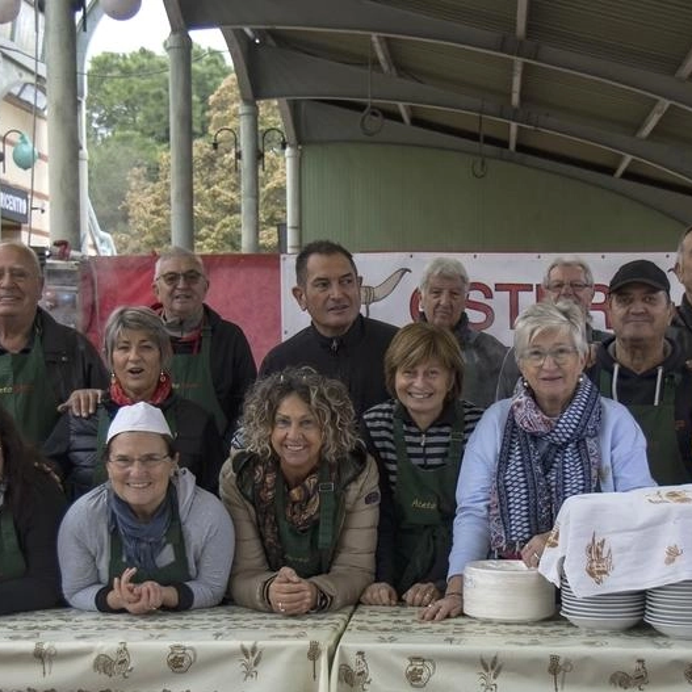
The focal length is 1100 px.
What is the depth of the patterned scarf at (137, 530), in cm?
300.0
